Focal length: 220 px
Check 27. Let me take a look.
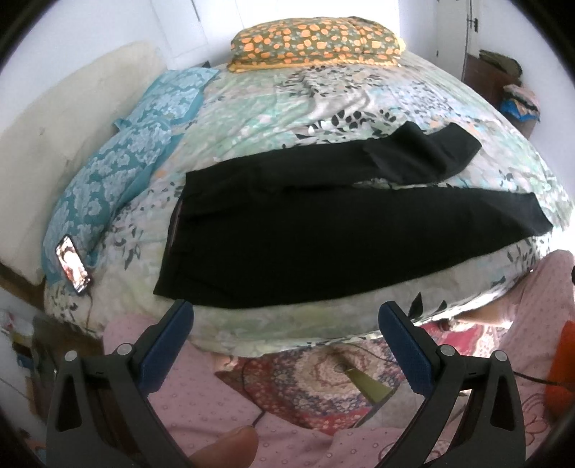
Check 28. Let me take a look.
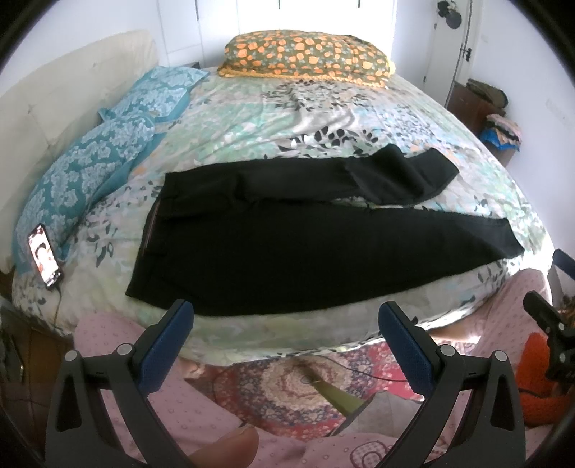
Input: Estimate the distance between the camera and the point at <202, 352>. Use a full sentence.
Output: Measured from the camera, the point at <202, 352> is 333 mm away.
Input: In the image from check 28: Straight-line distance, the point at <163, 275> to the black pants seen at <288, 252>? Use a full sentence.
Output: Measured point to point, the point at <163, 275> and the black pants seen at <288, 252> are 225 mm apart.
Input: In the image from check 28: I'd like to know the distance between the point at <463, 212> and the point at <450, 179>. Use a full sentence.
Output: The point at <463, 212> and the point at <450, 179> sit about 140 mm from each other.
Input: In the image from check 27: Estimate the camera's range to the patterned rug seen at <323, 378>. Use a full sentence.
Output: The scene depth at the patterned rug seen at <323, 378> is 611 mm.
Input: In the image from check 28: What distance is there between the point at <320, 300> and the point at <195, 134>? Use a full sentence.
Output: The distance of the point at <320, 300> from the point at <195, 134> is about 667 mm.
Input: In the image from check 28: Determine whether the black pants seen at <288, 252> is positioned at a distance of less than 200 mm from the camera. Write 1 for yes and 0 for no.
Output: 0
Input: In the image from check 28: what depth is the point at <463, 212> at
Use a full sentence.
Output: Measured from the camera, the point at <463, 212> is 432 mm away.
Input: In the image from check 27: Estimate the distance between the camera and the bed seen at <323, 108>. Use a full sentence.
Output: The bed seen at <323, 108> appears at a camera distance of 632 mm.
